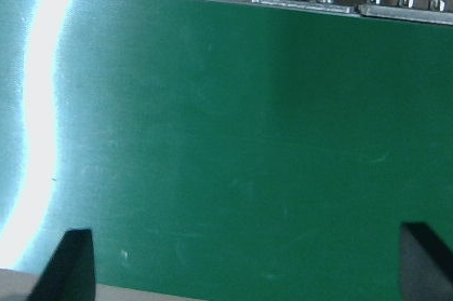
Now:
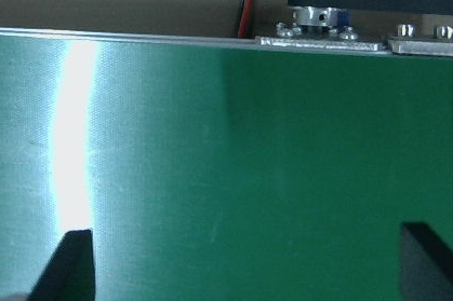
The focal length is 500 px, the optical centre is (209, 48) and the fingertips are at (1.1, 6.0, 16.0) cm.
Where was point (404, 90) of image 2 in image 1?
[370, 47]
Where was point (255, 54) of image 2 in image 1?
[246, 9]
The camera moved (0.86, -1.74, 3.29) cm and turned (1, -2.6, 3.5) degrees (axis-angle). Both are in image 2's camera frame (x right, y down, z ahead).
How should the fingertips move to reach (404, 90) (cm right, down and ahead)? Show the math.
Match in image 1: (370, 47)
Lens distortion: small
Without the rotation = (370, 47) rotated by (-1, 2.6, -3.5) degrees = (395, 45)
Shift in y = 45 - 90 = -45 px
Pixels from centre = 45 - 48 = -3 px
Depth = (focal length * move down - pixels from centre * move ahead) / shift = (500 * (-1.74) - (-3) * 3.29) / (-45) = (-870 - (-9.87)) / (-45) = -860.13 / (-45) = 19.1 cm
Right of the camera = (x - centre x) * depth / focal length = (404 - 209) * 19.1 / 500 = 7.4 cm
Down from the camera = (y - centre y) * depth / focal length = (90 - 48) * 19.1 / 500 = 1.6 cm
From the fingertips = (right, down, depth) - fingertips = (7.4, 1.6, 19.1) - (1.1, 6.0, 16.0) = (6.3, -4.4, 3.1) cm
Between the fingers? no
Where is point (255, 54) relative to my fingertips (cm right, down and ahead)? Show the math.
Match in image 1: (246, 9)
Lens distortion: small
Without the rotation = (246, 9) rotated by (-1, 2.6, -3.5) degrees = (267, 15)
Shift in y = 15 - 54 = -39 px
Pixels from centre = 15 - 48 = -33 px
Depth = (focal length * move down - pixels from centre * move ahead) / shift = (500 * (-1.74) - (-33) * 3.29) / (-39) = (-870 - (-108.57)) / (-39) = -761.43 / (-39) = 19.5 cm
Right of the camera = (x - centre x) * depth / focal length = (255 - 209) * 19.5 / 500 = 1.8 cm
Down from the camera = (y - centre y) * depth / focal length = (54 - 48) * 19.5 / 500 = 0.2 cm
From the fingertips = (right, down, depth) - fingertips = (1.8, 0.2, 19.5) - (1.1, 6.0, 16.0) = (0.7, -5.8, 3.5) cm
Between the fingers? no
